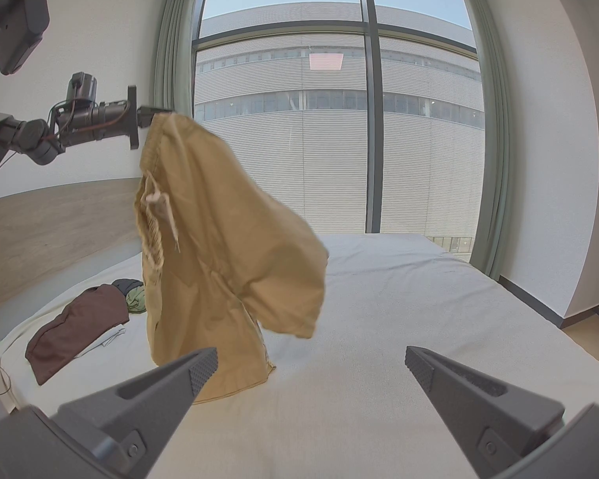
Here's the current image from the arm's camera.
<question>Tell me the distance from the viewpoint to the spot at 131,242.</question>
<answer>The spot at 131,242 sits about 1.116 metres away.</answer>
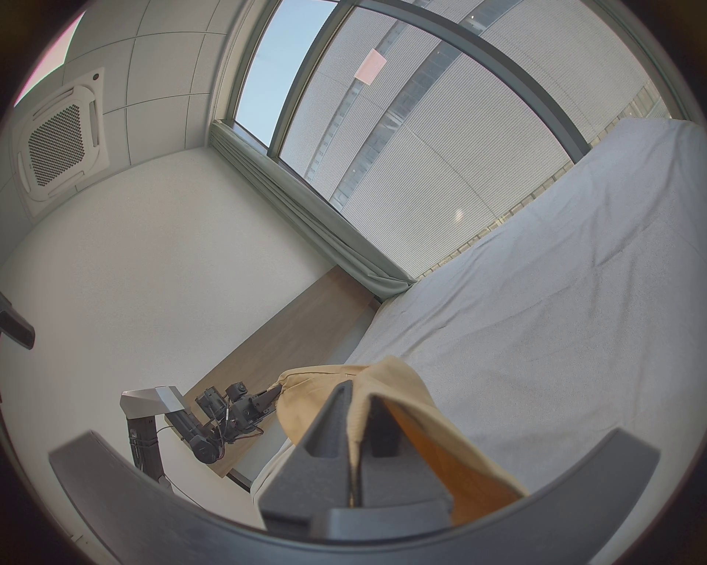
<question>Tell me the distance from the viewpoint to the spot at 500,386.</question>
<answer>The spot at 500,386 sits about 0.266 metres away.</answer>
